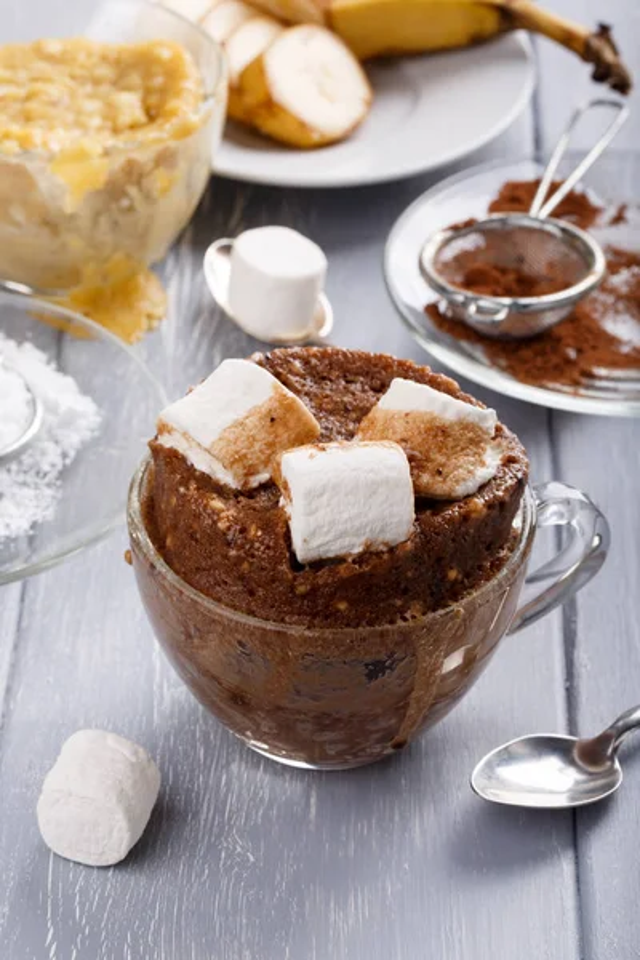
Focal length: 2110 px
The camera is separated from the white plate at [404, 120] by 77.0 cm.
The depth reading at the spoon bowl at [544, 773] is 50.8 cm.
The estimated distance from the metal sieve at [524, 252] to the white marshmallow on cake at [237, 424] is 24.7 cm.
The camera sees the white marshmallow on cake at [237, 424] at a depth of 46.6 cm.
